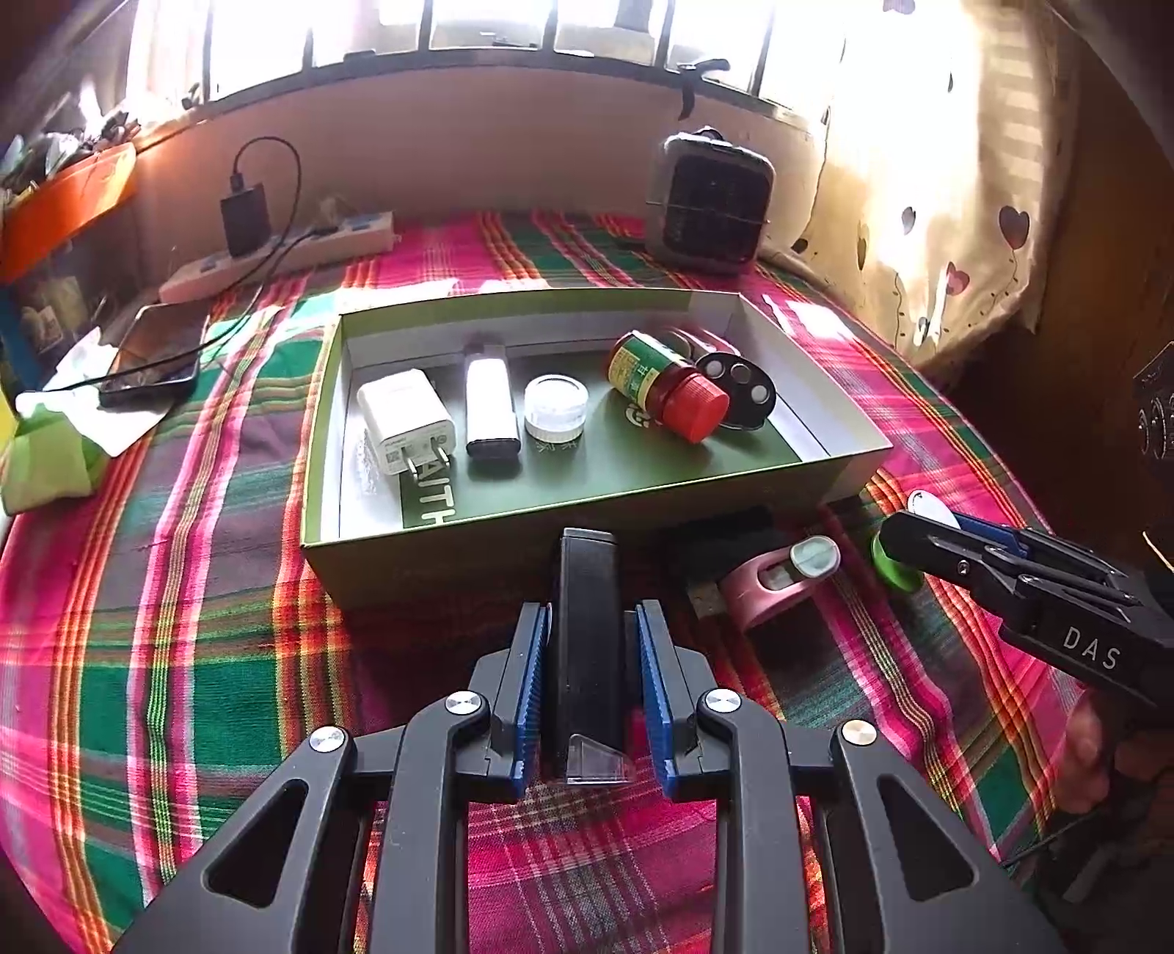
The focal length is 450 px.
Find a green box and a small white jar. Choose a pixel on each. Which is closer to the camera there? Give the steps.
Green box: pixel (323, 478), depth ≈ 13.9 cm
Small white jar: pixel (555, 406), depth ≈ 18.8 cm
Comparison: 13.9 < 18.8
Answer: green box
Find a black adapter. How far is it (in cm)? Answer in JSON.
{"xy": [246, 221], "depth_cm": 27.7}
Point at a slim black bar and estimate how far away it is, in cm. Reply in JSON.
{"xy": [587, 588], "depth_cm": 11.0}
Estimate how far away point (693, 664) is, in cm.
9.2
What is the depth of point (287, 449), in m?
0.176
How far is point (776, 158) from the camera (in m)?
0.460
